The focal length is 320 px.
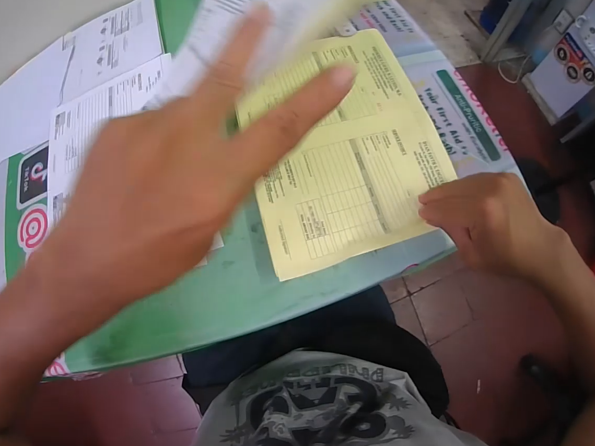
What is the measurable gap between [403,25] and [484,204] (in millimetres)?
360

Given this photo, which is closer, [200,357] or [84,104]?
[84,104]

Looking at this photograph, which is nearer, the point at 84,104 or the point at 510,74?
the point at 84,104

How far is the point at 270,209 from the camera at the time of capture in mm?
322

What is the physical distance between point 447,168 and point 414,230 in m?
0.080

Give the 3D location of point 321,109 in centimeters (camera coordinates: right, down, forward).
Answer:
(1.1, -4.9, 13.3)

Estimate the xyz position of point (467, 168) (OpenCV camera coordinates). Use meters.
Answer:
(0.208, -0.063, 0.349)

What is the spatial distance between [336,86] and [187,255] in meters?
0.100

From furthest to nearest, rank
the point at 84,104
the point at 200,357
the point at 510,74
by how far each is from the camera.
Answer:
1. the point at 510,74
2. the point at 200,357
3. the point at 84,104

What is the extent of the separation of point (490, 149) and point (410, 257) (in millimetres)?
186

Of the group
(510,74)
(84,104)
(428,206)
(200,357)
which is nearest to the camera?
(428,206)

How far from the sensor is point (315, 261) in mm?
308

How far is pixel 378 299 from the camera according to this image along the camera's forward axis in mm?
525

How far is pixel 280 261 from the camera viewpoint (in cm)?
30.8

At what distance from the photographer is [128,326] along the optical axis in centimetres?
31.0

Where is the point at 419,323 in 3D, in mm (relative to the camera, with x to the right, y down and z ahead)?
(409, 342, 986)

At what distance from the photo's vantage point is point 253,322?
12.55 inches

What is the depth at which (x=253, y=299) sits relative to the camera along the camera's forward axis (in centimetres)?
31.9

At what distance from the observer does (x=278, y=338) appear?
0.456 m

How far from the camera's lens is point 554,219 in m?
1.072

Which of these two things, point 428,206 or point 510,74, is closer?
point 428,206

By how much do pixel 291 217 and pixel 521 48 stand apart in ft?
5.451

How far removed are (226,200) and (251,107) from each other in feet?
0.123
